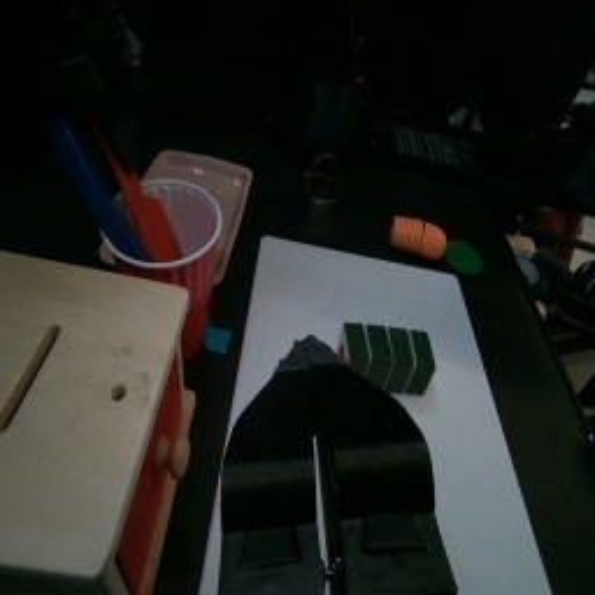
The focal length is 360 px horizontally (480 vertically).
**Report the depth value at the spot at pixel (470, 435). [mm]**
The camera is 360mm from the spot at pixel (470, 435).

**What depth does the camera see the spot at pixel (159, 389) at? [mm]**
Close to 209mm.

**Straight-line distance, the spot at pixel (98, 414) to the spot at pixel (345, 317)? [mm]**
About 289mm.

**Which sits further from the lens, the spot at pixel (98, 414) or the spot at pixel (484, 375)?**
That would be the spot at pixel (484, 375).

**Distance of the spot at pixel (82, 570) from the lens? [mm]**
154mm.

**Which object, the spot at pixel (345, 317) or the spot at pixel (214, 354), has more distance to the camera?**
The spot at pixel (345, 317) is further.

**how far away is the spot at pixel (159, 389) from the spot at pixel (214, 354)
[mm]**
Around 161mm.

**Could you work out the distance between the spot at pixel (470, 435) and the spot at pixel (82, 570)? [mm]**
Best guess: 339mm.

